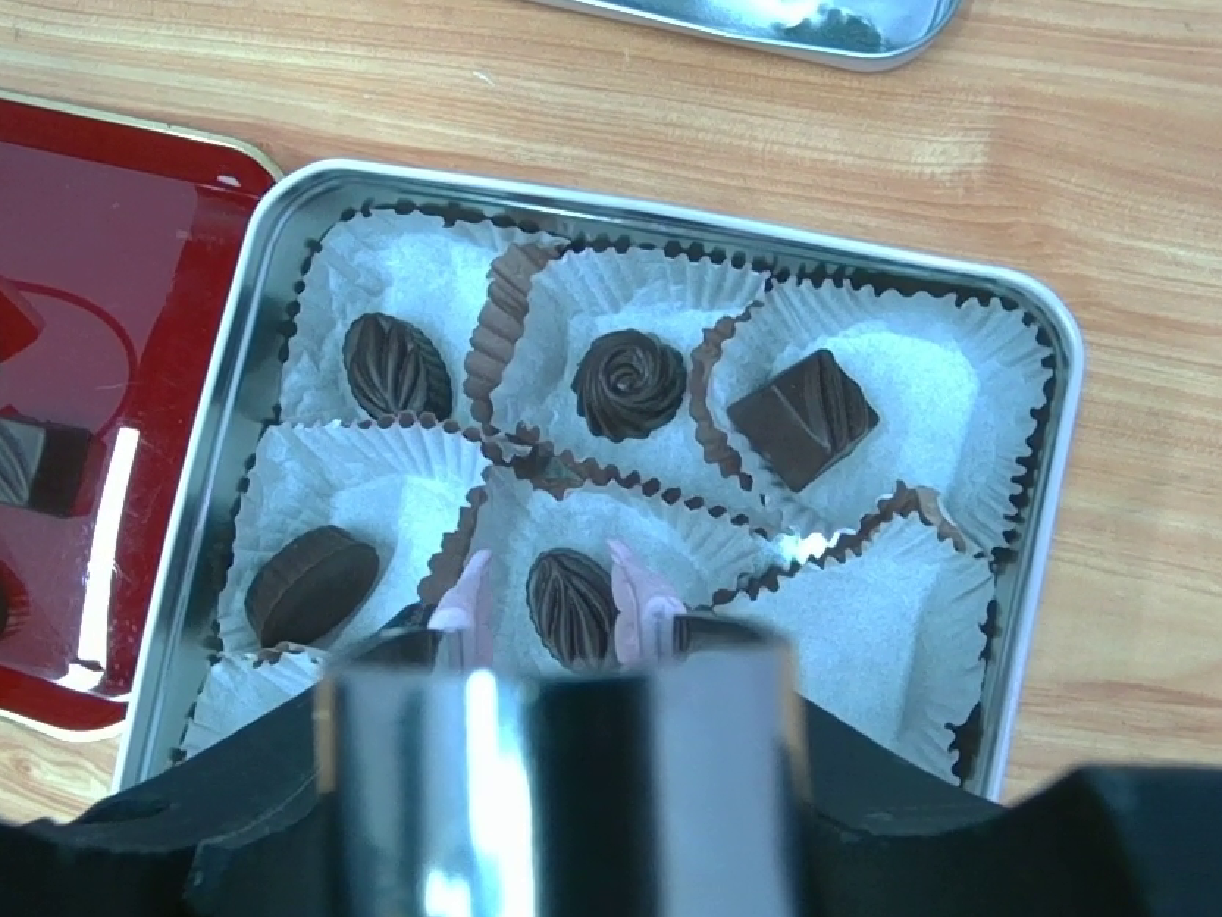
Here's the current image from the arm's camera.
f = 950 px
Q1. What distance separates the round chocolate at 632,372 from the dark oval chocolate at 391,362?
A1. 62mm.

Q2. How wide is the round chocolate at 632,372, for grasping purposes?
A2. 26mm.

Q3. To grasp the dark oval chocolate at 391,362, what opening width is needed?
A3. 26mm.

